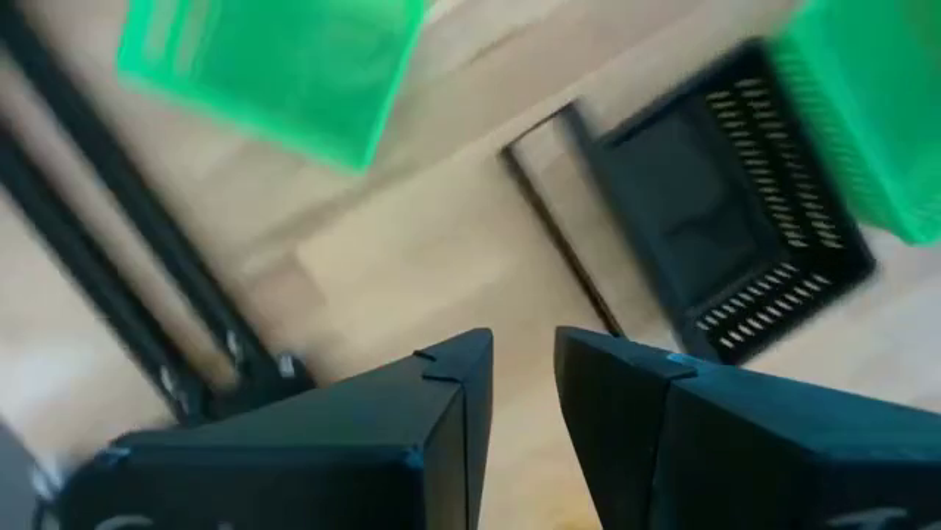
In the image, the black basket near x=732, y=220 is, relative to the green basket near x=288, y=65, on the right.
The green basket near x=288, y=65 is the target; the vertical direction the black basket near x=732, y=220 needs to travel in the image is up.
